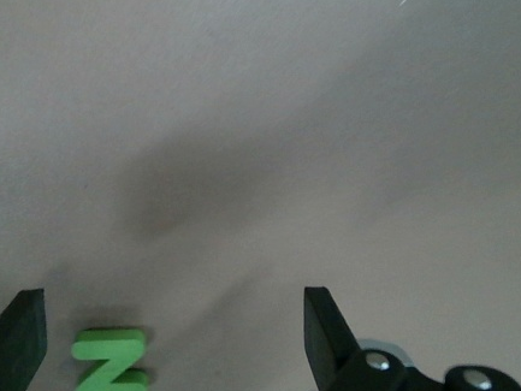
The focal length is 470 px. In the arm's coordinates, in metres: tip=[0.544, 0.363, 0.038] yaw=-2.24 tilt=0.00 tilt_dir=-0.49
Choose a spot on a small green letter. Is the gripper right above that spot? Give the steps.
Small green letter: pixel (110, 380)
Where the gripper would land: (179, 255)
Offset right in the image ~ -0.032 m
Offset up in the image ~ -0.055 m
Image right, in the arm's axes = (cos(yaw), sin(yaw)) = (cos(-2.24), sin(-2.24)) = (-0.620, -0.784)
Image up, in the arm's axes = (-sin(yaw), cos(yaw)) = (0.784, -0.620)
Move = offset right * image right + offset up * image up = -0.032 * (-0.620, -0.784) + (-0.055) * (0.784, -0.620) = (-0.023, 0.059) m
New position = tip + move = (0.544, 0.363) + (-0.023, 0.059) = (0.521, 0.422) m
Distance to move = sqrt((-0.023)**2 + 0.059**2) = 0.063 m
Lined up (within 0.02 m)? 0.063 >= 0.02, so no
